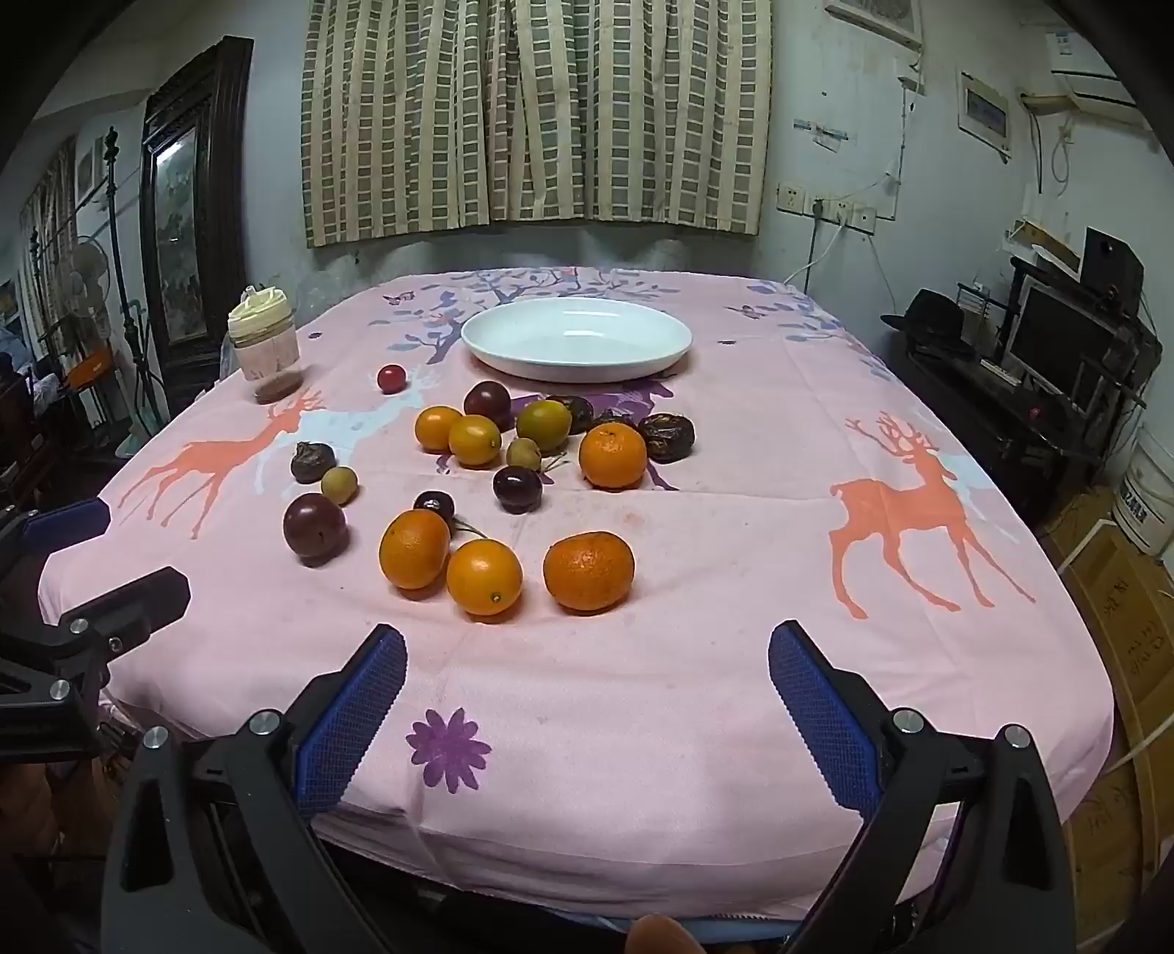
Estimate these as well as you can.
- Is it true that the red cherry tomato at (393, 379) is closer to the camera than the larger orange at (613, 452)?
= no
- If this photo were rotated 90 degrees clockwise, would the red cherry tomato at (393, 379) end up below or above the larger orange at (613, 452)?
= above
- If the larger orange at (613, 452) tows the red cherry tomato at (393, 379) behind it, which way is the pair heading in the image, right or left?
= right
